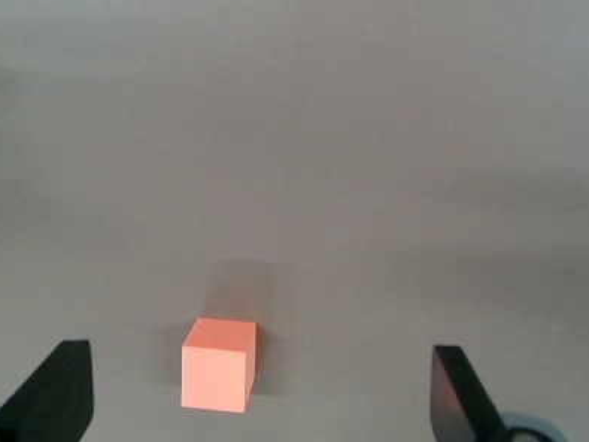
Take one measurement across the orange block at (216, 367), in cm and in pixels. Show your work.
Actual size ≈ 8.2 cm
Edge pixels: (213, 409), (221, 320)
Size in pixels = √((221 − 213)² + (409 − 320)²) = 89 px
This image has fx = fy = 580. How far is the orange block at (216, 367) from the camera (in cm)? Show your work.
Depth = focal length × actual size / size in pixels = 580 × 8.2 / 89 = 53.4 cm
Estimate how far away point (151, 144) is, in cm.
55.6
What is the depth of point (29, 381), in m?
0.126
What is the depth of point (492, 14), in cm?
51.2
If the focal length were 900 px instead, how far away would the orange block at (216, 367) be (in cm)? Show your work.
Depth = focal length × actual size / size in pixels = 900 × 8.2 / 89 = 82.9 cm
